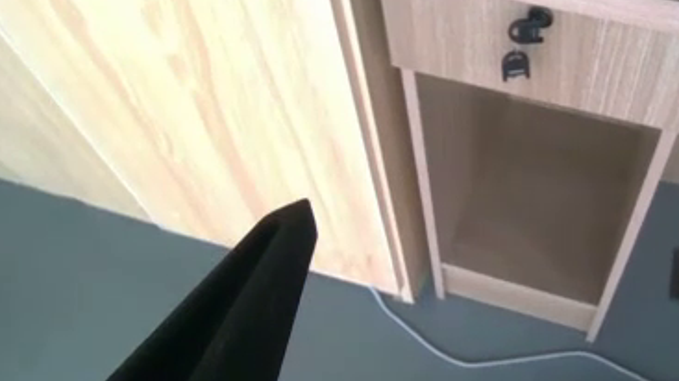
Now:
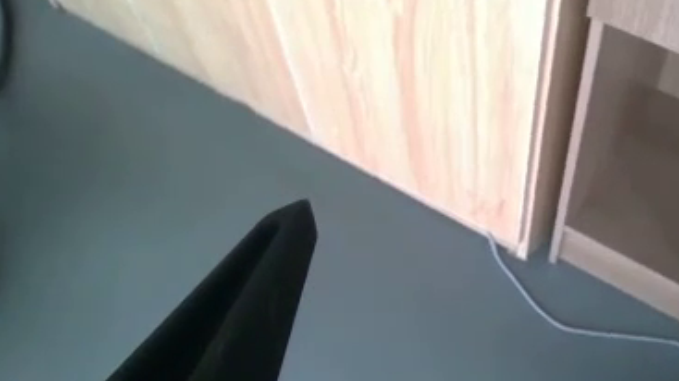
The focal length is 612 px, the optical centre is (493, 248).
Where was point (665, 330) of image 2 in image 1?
[565, 342]
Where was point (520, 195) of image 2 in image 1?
[385, 246]
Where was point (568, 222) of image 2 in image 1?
[444, 259]
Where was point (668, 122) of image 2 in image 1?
[527, 132]
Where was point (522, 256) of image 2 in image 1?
[408, 299]
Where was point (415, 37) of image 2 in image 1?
[223, 113]
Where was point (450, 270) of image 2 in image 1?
[337, 331]
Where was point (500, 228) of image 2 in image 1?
[376, 279]
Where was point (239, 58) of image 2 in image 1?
[47, 157]
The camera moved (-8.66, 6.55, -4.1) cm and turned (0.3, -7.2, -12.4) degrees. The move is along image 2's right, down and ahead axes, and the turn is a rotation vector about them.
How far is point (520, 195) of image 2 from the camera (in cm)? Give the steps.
In image 1: (385, 246)
Lens distortion: small
Corrected for the turn = (385, 246) rotated by (-0.3, 7.2, 12.4) degrees = (465, 235)
Shift in x = 465 - 520 = -55 px
Pixels from centre = 465 - 493 = -28 px
Depth = (focal length * move right - pixels from centre * move ahead) / shift = (612 * (-8.66) - (-28) * (-4.1)) / (-55) = (-5299.92 - 114.8) / (-55) = -5414.72 / (-55) = 98.4 cm
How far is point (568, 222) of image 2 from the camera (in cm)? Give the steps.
In image 1: (444, 259)
Lens distortion: small
Corrected for the turn = (444, 259) rotated by (-0.3, 7.2, 12.4) degrees = (519, 260)
Shift in x = 519 - 568 = -49 px
Pixels from centre = 519 - 493 = 26 px
Depth = (focal length * move right - pixels from centre * move ahead) / shift = (612 * (-8.66) - 26 * (-4.1)) / (-49) = (-5299.92 - (-106.6)) / (-49) = -5193.32 / (-49) = 106.0 cm
